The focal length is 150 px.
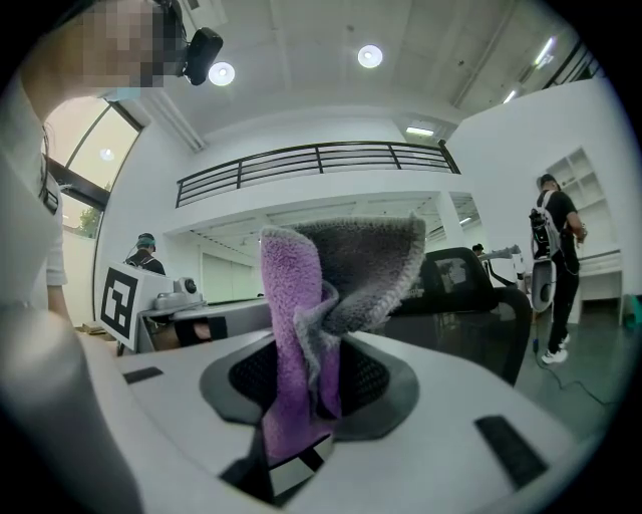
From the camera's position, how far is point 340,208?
9.265 feet

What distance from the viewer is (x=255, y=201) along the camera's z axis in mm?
1986

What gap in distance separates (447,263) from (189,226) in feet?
9.64

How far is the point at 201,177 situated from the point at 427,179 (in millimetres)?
4078

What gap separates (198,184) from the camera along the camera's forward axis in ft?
7.47

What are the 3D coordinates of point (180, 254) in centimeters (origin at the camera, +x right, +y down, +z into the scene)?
(-269.5, -1.1, 240.4)

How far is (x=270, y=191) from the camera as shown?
2000 mm

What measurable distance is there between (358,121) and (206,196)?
3.46 metres

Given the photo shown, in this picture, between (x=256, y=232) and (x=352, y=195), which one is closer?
(x=352, y=195)

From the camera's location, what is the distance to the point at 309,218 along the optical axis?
311.9cm

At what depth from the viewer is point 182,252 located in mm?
2462

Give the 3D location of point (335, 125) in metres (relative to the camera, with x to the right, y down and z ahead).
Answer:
(0.411, -2.686, 2.565)

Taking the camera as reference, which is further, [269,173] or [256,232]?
[256,232]

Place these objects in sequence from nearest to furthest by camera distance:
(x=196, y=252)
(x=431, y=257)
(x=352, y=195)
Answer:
1. (x=431, y=257)
2. (x=352, y=195)
3. (x=196, y=252)

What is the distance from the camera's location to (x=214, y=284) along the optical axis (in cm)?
350.4

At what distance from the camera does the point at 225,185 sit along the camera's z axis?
7.311ft

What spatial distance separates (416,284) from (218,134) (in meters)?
4.36
